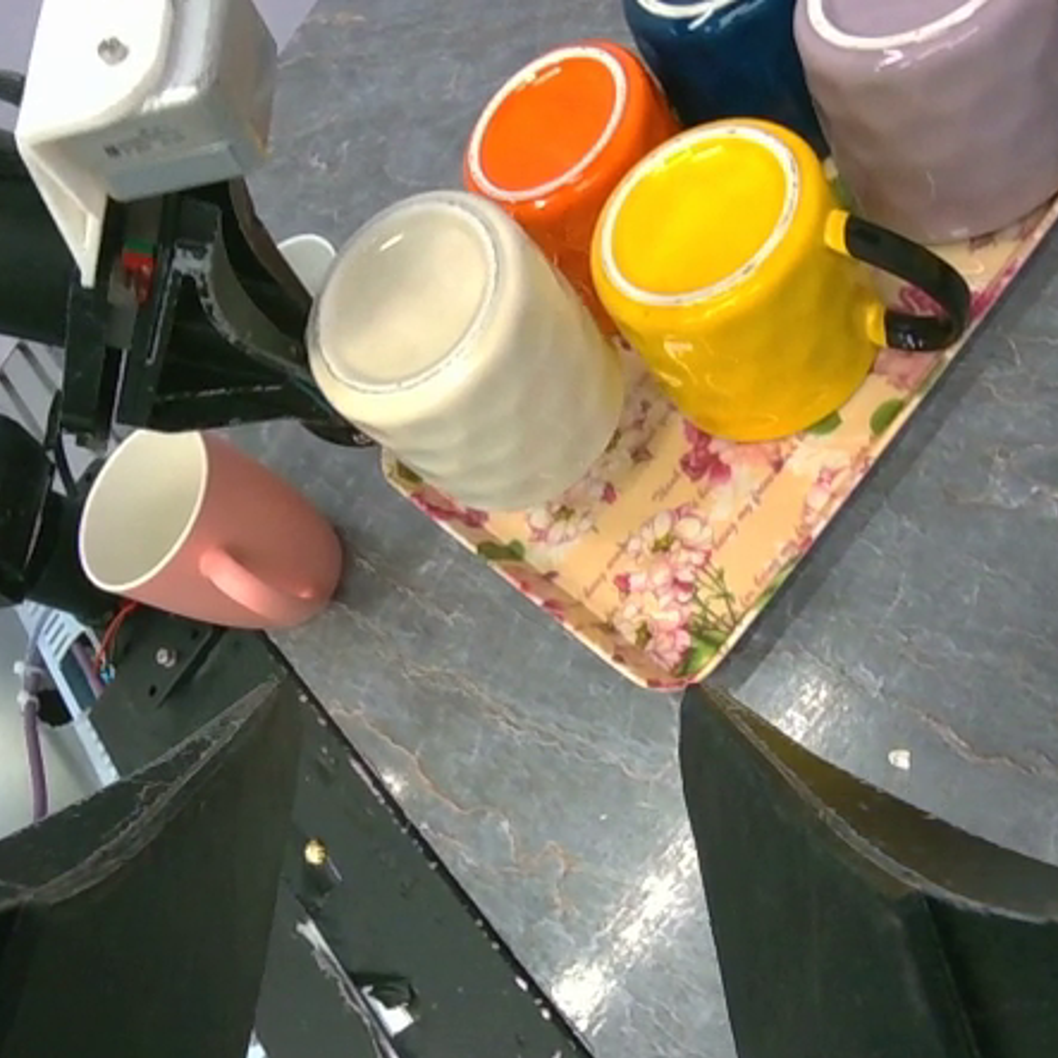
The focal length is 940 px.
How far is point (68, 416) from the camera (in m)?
0.288
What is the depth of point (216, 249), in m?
0.252
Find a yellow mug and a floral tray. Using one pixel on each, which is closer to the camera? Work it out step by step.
Yellow mug: at (732, 261), depth ≈ 29.6 cm
Floral tray: at (657, 560), depth ≈ 37.4 cm
Compare the depths: 29.6 < 37.4
Closer to the camera: yellow mug
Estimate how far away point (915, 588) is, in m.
0.322
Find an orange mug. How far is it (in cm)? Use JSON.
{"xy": [583, 113], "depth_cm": 35.2}
